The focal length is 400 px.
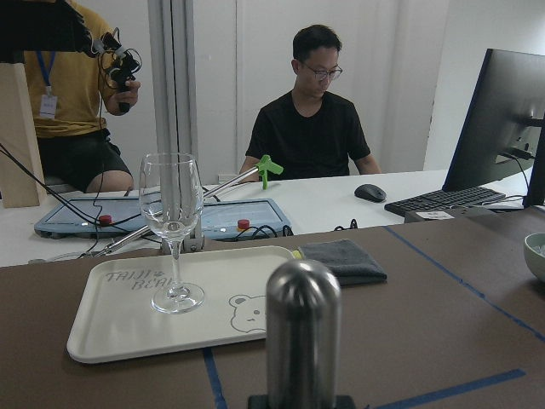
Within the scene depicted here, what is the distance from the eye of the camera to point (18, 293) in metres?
0.541

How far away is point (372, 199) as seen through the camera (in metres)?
1.279

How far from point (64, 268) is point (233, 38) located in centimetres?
216.1

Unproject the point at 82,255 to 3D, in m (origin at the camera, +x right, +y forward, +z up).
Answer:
(-0.408, 0.847, -0.104)

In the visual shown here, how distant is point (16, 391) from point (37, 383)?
18 millimetres

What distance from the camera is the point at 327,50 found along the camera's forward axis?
1605mm

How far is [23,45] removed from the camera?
102.5cm

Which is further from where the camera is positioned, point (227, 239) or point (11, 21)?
point (11, 21)

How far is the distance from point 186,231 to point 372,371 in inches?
10.40

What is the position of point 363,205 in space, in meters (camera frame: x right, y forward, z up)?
(0.281, 1.233, 0.003)

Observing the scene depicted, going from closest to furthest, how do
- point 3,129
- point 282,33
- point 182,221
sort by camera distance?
1. point 182,221
2. point 3,129
3. point 282,33

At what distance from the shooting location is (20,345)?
0.443 m

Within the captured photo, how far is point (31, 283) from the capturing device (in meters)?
0.568

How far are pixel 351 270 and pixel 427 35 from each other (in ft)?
6.723

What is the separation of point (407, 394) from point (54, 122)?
1.641m

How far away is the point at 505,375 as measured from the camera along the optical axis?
420 mm

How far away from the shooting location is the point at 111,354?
1.381 ft

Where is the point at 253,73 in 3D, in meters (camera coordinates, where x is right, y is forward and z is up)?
(-0.127, 2.549, 0.856)

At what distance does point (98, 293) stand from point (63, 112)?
52.93 inches

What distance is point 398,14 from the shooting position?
7.687 ft

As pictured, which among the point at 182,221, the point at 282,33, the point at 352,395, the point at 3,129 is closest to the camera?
the point at 352,395

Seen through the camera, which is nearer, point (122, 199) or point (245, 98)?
point (122, 199)

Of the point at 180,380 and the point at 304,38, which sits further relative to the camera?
the point at 304,38
